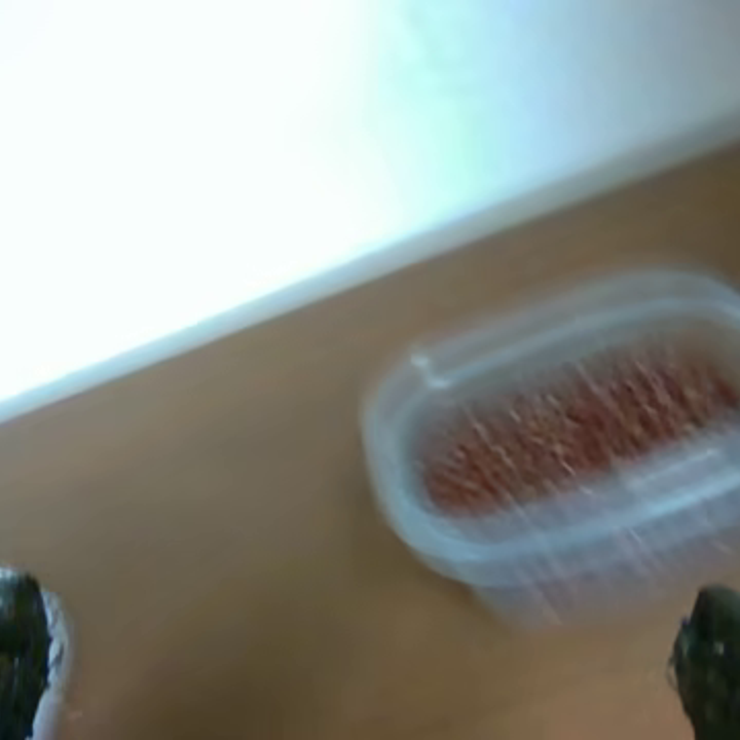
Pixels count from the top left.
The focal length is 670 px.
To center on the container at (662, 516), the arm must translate right.
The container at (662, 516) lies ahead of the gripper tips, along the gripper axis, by 10.2cm.
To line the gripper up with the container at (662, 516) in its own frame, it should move 9.2cm to the right and 5.9cm down.
